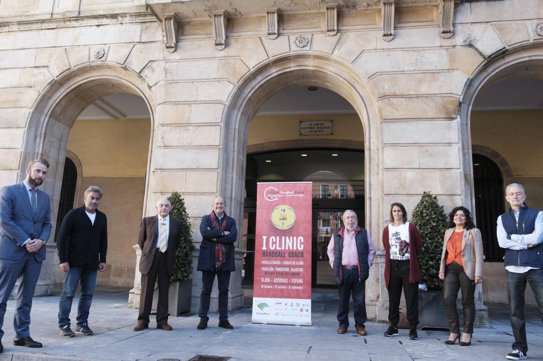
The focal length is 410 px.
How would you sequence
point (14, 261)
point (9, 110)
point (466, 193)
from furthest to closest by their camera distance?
point (9, 110) > point (466, 193) > point (14, 261)

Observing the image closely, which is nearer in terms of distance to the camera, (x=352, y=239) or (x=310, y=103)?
(x=352, y=239)

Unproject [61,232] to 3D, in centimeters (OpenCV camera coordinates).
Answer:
(-264, 66, 513)

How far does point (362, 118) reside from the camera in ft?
27.7

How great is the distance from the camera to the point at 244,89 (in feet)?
28.9

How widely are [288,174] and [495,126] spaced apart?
21.3ft

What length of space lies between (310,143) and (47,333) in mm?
9191

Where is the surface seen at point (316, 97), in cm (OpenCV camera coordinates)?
(129, -238, 1163)

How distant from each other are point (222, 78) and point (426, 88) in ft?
13.8

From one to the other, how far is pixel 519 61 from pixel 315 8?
421 cm

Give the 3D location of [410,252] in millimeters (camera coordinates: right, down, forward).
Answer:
(1973, 1016, 5743)

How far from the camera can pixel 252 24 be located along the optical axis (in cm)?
883

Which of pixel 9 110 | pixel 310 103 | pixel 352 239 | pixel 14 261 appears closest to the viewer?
pixel 14 261

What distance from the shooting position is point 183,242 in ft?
24.0

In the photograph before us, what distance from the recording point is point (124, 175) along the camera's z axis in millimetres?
13931

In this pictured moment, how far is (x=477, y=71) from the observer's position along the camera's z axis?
7.89 m

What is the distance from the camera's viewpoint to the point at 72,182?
14464 millimetres

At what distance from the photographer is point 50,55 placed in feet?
31.5

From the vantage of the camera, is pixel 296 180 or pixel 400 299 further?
pixel 296 180

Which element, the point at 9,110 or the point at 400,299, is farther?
the point at 9,110

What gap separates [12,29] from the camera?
992cm

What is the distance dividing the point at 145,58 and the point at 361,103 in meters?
4.90

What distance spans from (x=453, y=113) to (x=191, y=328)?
240 inches
